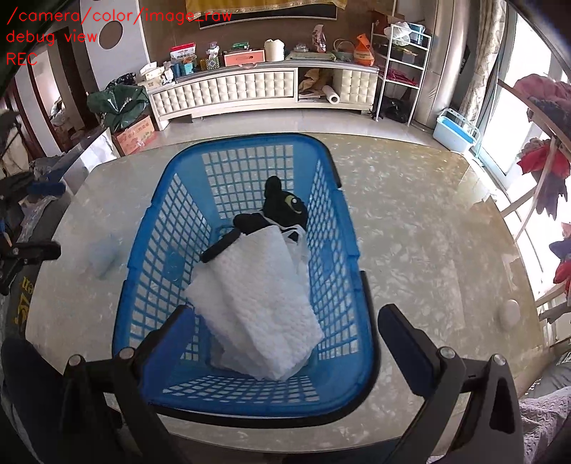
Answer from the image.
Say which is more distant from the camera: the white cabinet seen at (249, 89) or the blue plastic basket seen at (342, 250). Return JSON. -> {"estimate": "white cabinet"}
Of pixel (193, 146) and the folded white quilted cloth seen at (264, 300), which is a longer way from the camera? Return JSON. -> {"estimate": "pixel (193, 146)"}
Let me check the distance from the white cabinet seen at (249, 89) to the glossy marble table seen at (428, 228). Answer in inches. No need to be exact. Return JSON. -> {"estimate_in": 59}
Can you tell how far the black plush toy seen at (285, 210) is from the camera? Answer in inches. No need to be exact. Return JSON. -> {"estimate_in": 10}
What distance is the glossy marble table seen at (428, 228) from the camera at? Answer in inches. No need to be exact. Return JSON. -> {"estimate_in": 13}
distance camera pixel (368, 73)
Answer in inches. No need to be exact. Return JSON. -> {"estimate_in": 44}
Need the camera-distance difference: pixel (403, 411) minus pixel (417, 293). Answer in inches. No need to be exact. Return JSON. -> {"estimate_in": -3}
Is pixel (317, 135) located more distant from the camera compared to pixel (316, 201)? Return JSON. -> {"estimate": true}
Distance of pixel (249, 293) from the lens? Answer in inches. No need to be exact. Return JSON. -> {"estimate_in": 7}
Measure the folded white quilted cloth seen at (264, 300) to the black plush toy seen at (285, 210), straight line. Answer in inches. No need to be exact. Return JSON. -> {"estimate_in": 4}
